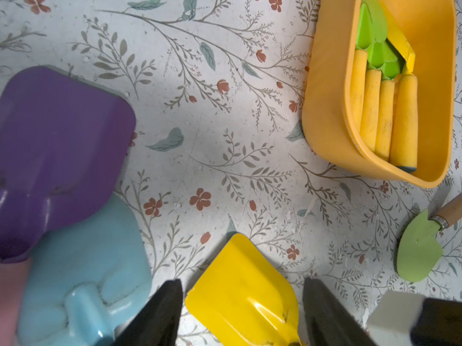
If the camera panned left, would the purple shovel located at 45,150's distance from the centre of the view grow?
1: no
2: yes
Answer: 1
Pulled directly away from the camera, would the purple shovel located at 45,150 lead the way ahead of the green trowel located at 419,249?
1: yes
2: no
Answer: 2
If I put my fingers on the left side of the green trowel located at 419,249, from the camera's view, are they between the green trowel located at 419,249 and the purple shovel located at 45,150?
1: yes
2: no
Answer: 1
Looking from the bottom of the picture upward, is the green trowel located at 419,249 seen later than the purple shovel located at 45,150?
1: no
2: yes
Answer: 1
